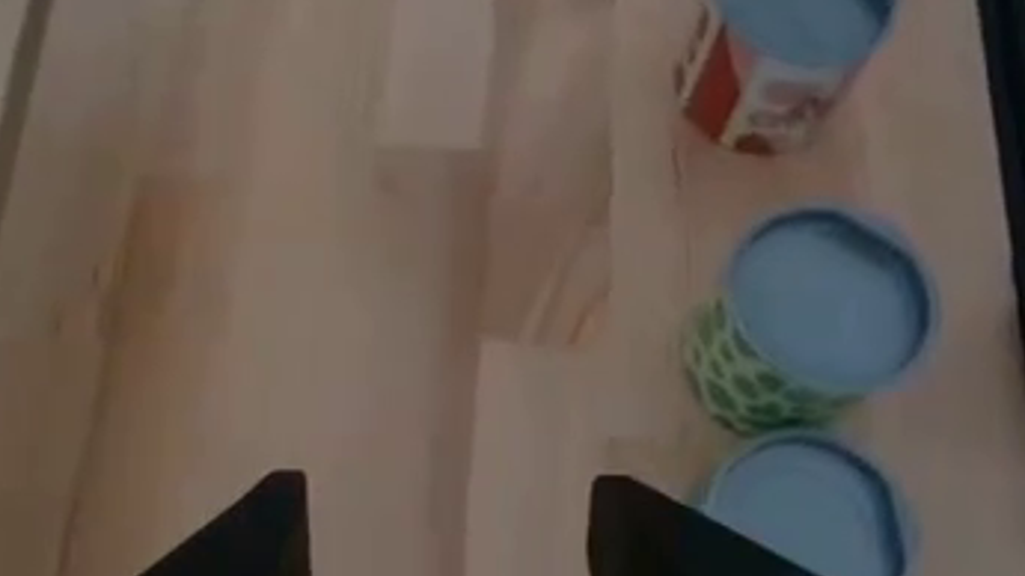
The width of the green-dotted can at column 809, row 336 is 0.078 m.
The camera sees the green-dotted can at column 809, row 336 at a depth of 0.295 m.
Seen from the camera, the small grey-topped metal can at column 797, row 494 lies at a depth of 0.300 m.
